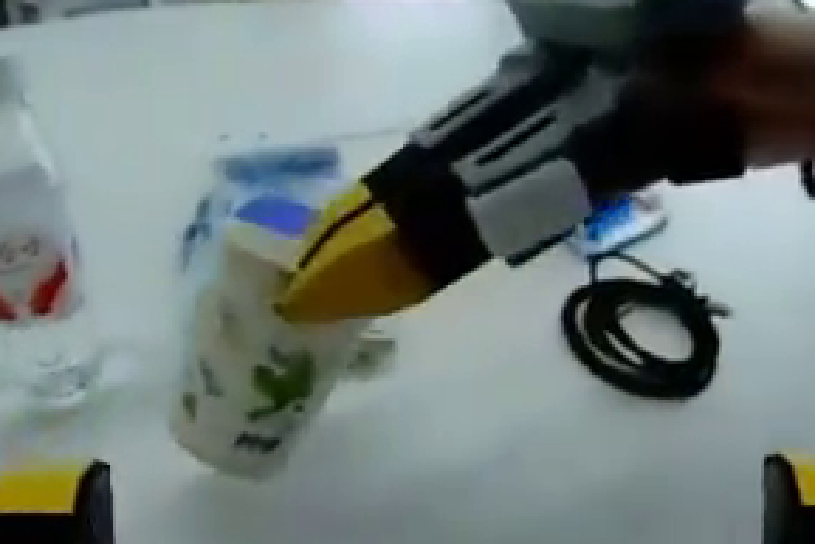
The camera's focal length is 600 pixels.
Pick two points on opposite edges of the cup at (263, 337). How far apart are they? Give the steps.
Actual size ≈ 5.7 cm
Edges: (191, 310), (344, 369)
Size in the image = √((344 - 191)² + (369 - 310)²) = 164 px
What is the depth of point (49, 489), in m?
0.08
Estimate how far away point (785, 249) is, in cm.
49.6
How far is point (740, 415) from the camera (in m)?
0.31
